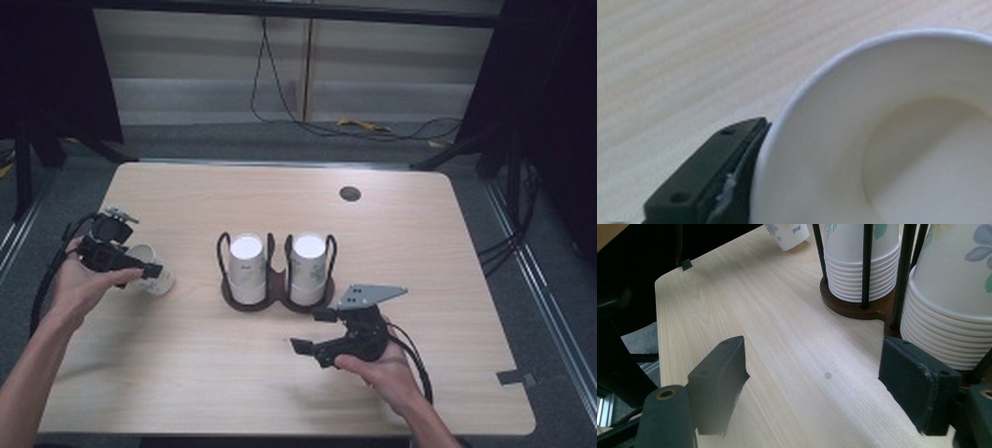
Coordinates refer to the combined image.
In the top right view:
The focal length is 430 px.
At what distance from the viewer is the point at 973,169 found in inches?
4.76

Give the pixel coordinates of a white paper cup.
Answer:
[939,207]

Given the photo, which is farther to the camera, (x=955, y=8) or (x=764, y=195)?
(x=955, y=8)

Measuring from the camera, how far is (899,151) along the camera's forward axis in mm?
129

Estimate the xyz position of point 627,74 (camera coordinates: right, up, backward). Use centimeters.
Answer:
(-6.4, 1.5, -18.6)

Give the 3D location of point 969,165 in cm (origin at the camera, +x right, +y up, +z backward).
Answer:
(5.2, -1.6, -12.2)

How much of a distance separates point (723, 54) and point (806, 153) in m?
0.099

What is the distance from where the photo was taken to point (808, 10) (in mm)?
184

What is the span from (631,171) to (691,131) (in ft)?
0.084

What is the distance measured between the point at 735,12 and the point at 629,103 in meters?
0.055

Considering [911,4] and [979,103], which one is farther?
[911,4]

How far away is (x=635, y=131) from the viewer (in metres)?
0.179

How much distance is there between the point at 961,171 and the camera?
0.123m

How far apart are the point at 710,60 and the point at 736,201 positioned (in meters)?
0.113

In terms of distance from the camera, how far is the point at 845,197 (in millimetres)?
116

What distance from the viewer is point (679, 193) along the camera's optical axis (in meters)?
0.072

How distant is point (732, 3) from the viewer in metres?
0.189
